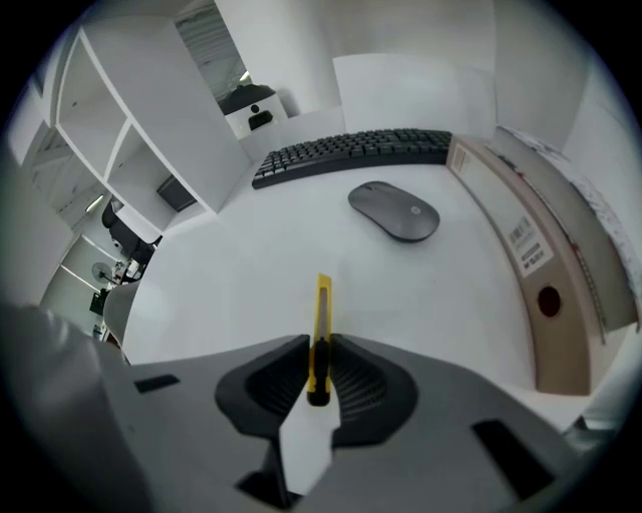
Find the depth of the bench at pixel (232, 272).
Answer: It's 178 mm away.
Find the depth of the knife at pixel (321, 302).
Answer: It's 116 mm away.
Find the depth of the surface at (294, 242).
Answer: It's 175 mm away.
Find the depth of the surface at (371, 234).
Answer: It's 155 mm away.
Find the depth of the surface at (350, 288).
Answer: It's 133 mm away.
